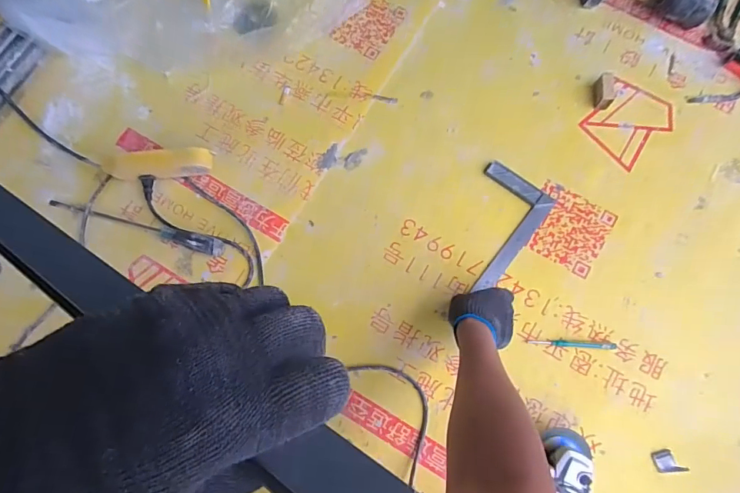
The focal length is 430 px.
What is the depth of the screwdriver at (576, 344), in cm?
74.2
